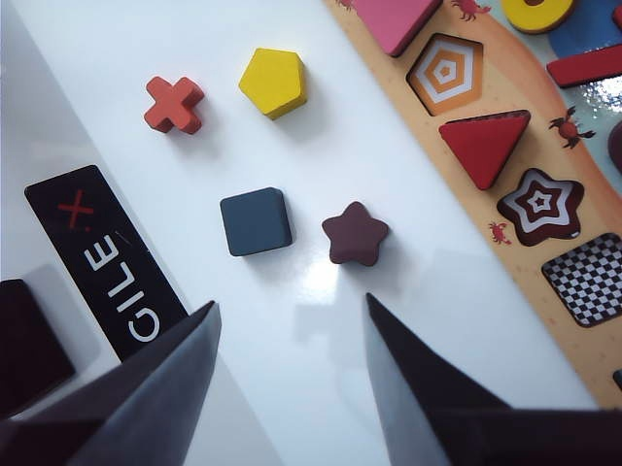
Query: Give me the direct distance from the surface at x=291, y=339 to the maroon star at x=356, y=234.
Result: 2.7 in
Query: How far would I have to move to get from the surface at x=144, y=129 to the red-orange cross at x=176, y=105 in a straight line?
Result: 1.3 in
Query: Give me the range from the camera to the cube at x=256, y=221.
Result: 9.5 in
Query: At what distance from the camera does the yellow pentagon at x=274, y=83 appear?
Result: 9.5 in
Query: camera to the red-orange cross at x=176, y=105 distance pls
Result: 10.0 in
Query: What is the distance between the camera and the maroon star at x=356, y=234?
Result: 9.0 in
